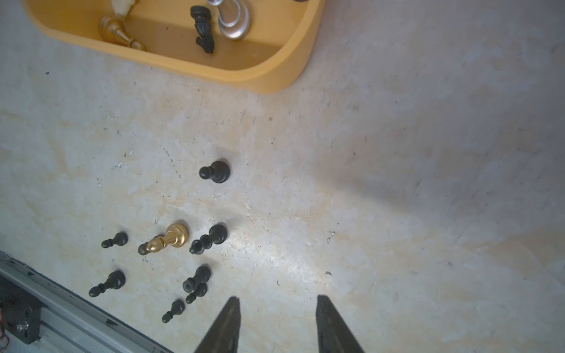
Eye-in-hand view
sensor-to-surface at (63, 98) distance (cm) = 24.5
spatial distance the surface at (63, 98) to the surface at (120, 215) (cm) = 15.3
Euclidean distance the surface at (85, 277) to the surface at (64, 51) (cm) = 27.0
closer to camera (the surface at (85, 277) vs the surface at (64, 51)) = surface at (64, 51)
